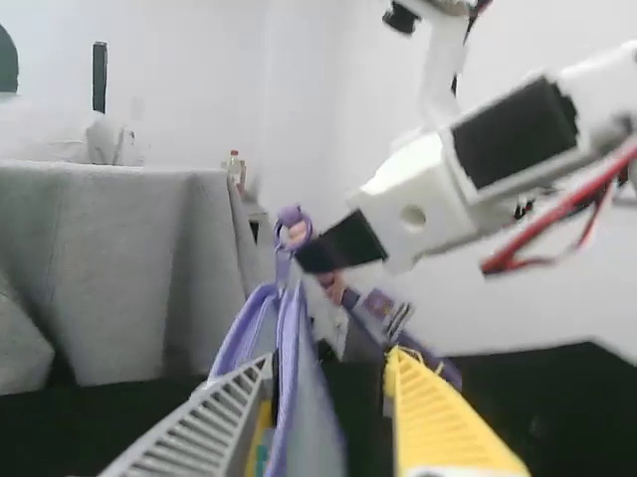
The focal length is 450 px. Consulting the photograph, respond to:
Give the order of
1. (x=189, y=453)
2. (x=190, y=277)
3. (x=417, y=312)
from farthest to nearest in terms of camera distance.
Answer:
(x=417, y=312)
(x=190, y=277)
(x=189, y=453)

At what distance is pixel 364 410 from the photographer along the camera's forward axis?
0.493 metres

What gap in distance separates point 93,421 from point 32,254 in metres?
0.224

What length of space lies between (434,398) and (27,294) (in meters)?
0.595

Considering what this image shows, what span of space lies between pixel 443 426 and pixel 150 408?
45.4cm

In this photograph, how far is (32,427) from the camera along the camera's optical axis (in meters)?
0.438

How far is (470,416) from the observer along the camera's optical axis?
93mm

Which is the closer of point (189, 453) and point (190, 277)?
point (189, 453)

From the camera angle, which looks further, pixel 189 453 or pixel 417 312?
pixel 417 312

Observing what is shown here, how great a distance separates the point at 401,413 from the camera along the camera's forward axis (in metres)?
0.099

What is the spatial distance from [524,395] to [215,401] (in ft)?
1.934

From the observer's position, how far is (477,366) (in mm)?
617

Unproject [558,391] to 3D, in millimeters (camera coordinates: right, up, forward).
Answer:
(326, -205, 589)

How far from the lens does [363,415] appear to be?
1.596ft

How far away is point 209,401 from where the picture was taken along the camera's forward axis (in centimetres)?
9.4

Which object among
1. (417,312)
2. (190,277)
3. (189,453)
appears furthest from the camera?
(417,312)

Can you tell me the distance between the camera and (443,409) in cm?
9.7

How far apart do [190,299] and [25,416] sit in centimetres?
25.8

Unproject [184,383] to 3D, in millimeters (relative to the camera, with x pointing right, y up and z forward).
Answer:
(-139, -169, 513)

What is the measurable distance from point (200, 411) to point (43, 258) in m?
0.554

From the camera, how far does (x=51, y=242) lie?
0.554m

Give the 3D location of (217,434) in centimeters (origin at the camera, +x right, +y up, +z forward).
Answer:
(-1.7, -3.8, 8.6)
